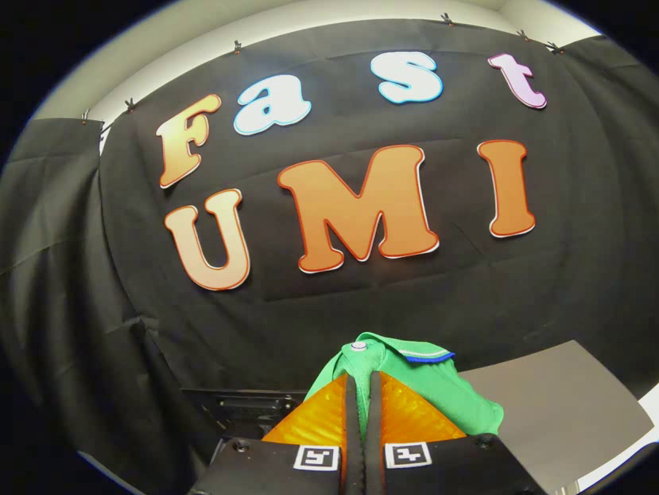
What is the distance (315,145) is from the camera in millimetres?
622

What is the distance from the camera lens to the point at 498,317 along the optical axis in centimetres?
62.1

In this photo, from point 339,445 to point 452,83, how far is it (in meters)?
0.85

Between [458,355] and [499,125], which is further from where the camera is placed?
[458,355]

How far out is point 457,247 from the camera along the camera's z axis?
2.003 ft

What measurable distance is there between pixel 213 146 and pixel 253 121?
150mm

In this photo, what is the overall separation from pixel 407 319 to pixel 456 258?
0.786 feet

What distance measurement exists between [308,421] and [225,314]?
0.77 m

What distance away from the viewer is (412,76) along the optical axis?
0.54 metres

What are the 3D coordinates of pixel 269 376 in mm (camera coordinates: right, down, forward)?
(-229, 508, 777)

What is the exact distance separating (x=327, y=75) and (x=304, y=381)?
111.0 cm

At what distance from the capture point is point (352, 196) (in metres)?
0.63

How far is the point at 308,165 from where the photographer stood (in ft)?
2.07

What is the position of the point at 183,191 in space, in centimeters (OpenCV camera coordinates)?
(-47.9, -21.3, 71.2)

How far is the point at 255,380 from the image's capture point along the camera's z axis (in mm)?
793

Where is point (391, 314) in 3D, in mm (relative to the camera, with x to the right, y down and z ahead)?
(169, 213, 673)

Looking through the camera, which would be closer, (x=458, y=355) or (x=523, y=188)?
(x=523, y=188)

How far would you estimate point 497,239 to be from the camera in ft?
1.92

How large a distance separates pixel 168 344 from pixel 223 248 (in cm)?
54.8

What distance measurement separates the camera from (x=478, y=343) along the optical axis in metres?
0.64
